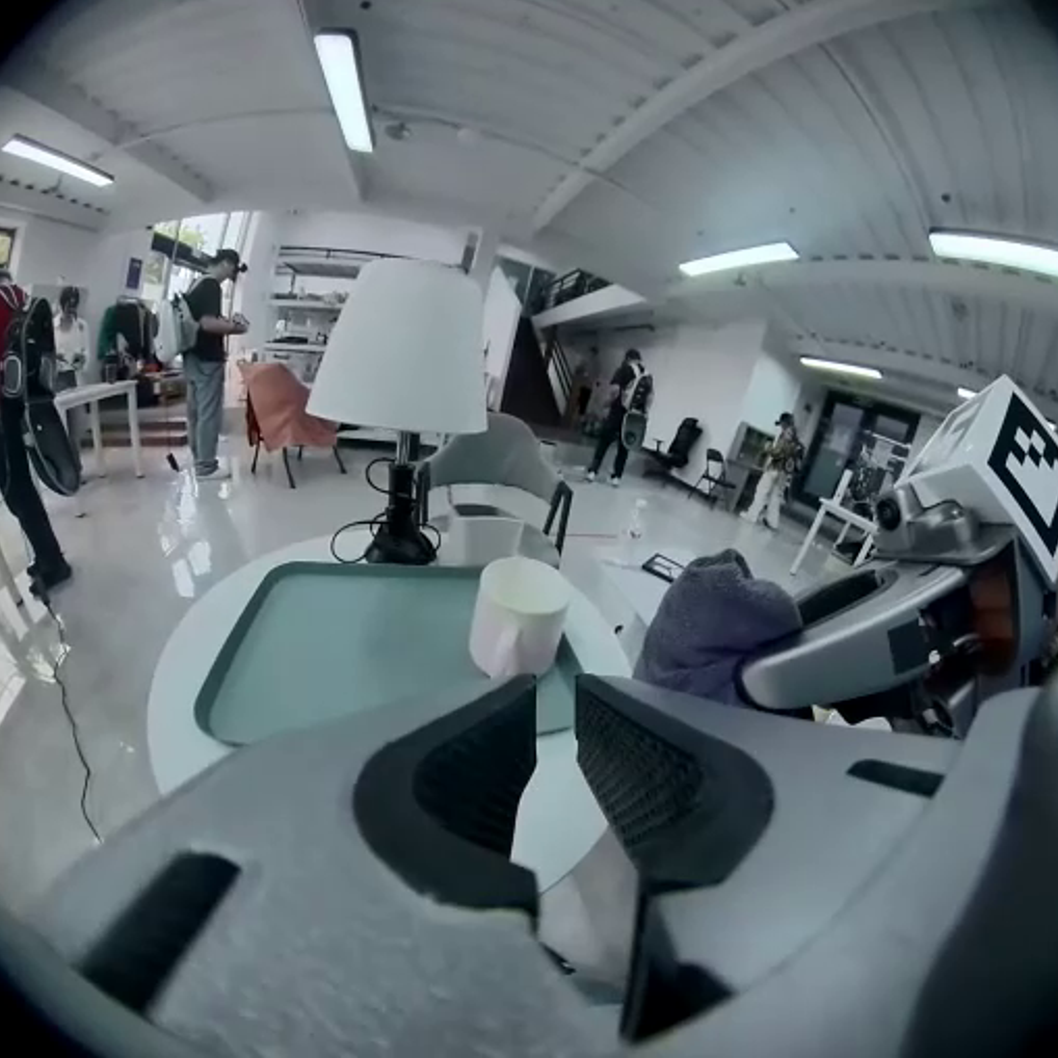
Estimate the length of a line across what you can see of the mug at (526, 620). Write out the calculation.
True size ≈ 7.4 cm
Endpoints: (474, 610), (562, 627)
Size in the image = √((562 - 474)² + (627 - 610)²) = 90 px
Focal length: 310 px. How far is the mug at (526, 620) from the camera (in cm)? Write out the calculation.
Distance = focal length · true size / size in the image = 310 · 7.4 / 90 = 25.5 cm
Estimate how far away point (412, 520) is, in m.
0.406
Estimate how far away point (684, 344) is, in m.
4.591
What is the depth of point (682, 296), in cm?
364.2
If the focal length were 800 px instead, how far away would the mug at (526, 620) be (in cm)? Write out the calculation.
Distance = focal length · true size / size in the image = 800 · 7.4 / 90 = 65.8 cm
